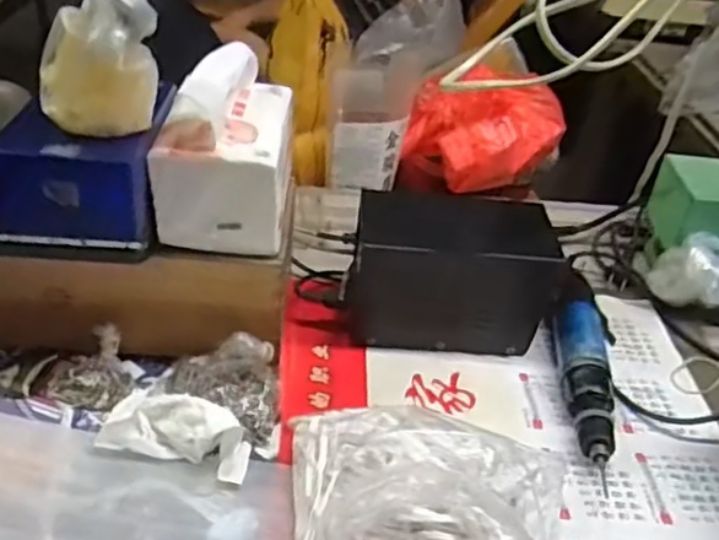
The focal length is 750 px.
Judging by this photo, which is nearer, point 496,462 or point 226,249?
point 496,462

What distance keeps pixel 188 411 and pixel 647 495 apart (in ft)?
1.072

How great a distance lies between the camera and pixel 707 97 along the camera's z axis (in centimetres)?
123.1

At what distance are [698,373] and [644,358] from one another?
45 mm

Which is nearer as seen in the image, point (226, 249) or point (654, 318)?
point (226, 249)

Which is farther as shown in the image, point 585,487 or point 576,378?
point 576,378

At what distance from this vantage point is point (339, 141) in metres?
0.832

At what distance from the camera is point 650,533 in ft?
1.643

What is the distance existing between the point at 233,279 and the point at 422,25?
644mm

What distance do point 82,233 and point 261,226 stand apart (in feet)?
0.399

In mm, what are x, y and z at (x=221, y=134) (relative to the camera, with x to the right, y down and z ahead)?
(-95, -94, 515)

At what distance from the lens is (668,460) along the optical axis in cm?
55.7

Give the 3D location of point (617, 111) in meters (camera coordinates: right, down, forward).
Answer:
(0.541, -0.333, 1.561)

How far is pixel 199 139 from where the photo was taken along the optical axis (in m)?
0.509

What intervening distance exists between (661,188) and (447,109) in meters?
0.260

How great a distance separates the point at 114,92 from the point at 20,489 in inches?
10.16

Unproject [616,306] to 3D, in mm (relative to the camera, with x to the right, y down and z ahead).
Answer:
(245, 34, 710)

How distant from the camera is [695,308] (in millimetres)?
702

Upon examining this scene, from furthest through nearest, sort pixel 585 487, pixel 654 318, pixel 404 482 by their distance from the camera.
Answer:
1. pixel 654 318
2. pixel 585 487
3. pixel 404 482

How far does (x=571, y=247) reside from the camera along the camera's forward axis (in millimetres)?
796

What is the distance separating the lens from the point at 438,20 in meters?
1.078

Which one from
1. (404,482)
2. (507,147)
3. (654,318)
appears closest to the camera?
(404,482)

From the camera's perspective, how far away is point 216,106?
0.508 meters
